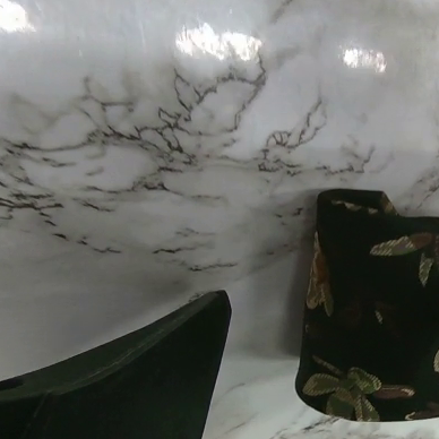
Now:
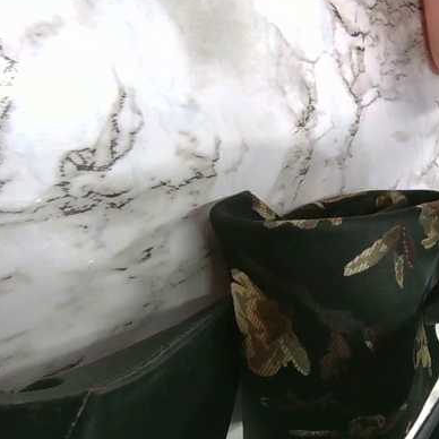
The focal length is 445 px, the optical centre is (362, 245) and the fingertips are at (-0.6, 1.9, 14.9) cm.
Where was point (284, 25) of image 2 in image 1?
out of view
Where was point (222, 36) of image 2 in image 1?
[402, 73]
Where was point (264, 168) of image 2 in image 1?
[401, 177]
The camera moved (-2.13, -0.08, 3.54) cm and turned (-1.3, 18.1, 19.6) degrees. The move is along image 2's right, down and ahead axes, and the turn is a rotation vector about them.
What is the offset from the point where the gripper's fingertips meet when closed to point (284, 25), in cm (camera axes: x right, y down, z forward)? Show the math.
Match in image 1: out of view, so can't triangulate
Depth ≈ 16.5 cm
Right of the camera = (x - centre x) × depth / focal length = (284 - 362) × 16.5 / 445 = -2.9 cm
Down from the camera = (y - centre y) × depth / focal length = (25 - 245) × 16.5 / 445 = -8.2 cm
Offset = (right, down, depth) - fingertips = (-2.9, -8.2, 16.5) - (-0.6, 1.9, 14.9) = (-2.3, -10.1, 1.6) cm
Is that point where the fingertips would close? no
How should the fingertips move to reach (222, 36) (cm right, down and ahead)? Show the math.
Match in image 1: (402, 73)
Lens distortion: small
With the camera's turn undone = (402, 73) rotated by (1.3, -18.1, -19.6) degrees = (196, 75)
Parallax in y = 75 - 36 = 39 px
Pixels from centre = 75 - 245 = -170 px
Depth = (focal length × move down - pixels from centre × move ahead) / parallax = (445 × (-0.08) - (-170) × 3.54) / 39 = (-35.6 - (-601.8)) / 39 = 566.2 / 39 = 14.5 cm
Right of the camera = (x - centre x) × depth / focal length = (222 - 362) × 14.5 / 445 = -4.6 cm
Down from the camera = (y - centre y) × depth / focal length = (36 - 245) × 14.5 / 445 = -6.8 cm
Offset = (right, down, depth) - fingertips = (-4.6, -6.8, 14.5) - (-0.6, 1.9, 14.9) = (-4.0, -8.7, -0.4) cm
Is that point where the fingertips would close? no
